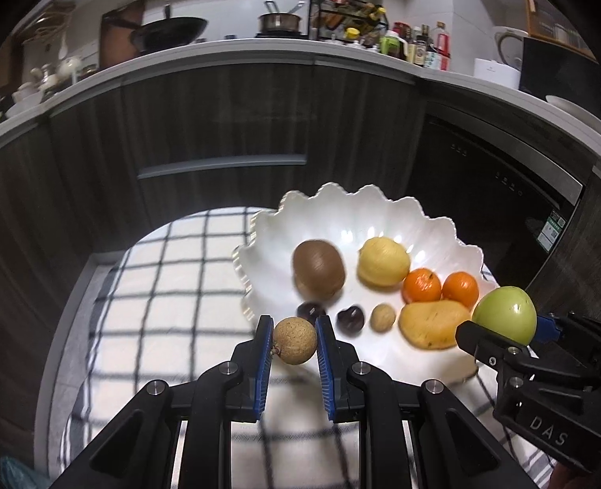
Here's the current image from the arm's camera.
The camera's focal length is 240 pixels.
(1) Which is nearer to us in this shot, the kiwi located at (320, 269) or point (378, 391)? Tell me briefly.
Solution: Of the kiwi located at (320, 269) and point (378, 391), the camera is closer to point (378, 391).
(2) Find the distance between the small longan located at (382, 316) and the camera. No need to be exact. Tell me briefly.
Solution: Measured from the camera, the small longan located at (382, 316) is 22 centimeters away.
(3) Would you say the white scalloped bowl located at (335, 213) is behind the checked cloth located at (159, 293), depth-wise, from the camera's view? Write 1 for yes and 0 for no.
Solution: 1
